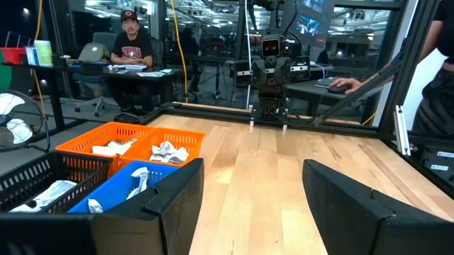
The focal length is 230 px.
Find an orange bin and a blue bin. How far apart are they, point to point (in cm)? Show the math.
Orange bin: pixel (188, 139), depth: about 49.5 cm
Blue bin: pixel (111, 194), depth: about 31.8 cm
Offset across the image: about 10.4 cm
Depth offset = 49.5 - 31.8 = 17.7 cm
Total distance = sqrt(offset across the image^2 + depth offset^2) = sqrt(10.4^2 + 17.7^2) = 20.5 cm
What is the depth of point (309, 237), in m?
0.305
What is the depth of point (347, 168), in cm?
50.1
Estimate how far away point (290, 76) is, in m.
0.547
